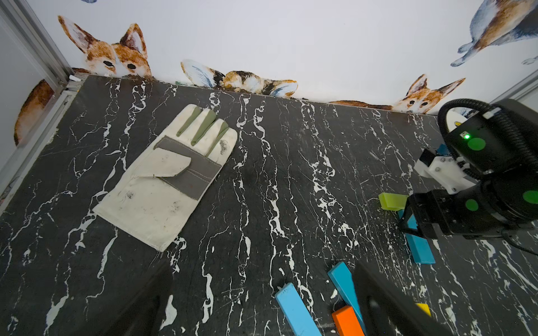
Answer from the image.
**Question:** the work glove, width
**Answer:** Best guess: 0.133 m.

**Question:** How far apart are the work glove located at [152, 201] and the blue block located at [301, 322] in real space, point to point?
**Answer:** I get 0.271 m.

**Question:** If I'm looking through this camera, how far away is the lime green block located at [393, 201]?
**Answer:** The depth is 0.376 m.

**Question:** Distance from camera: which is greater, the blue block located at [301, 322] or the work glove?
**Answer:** The work glove sits farther back.

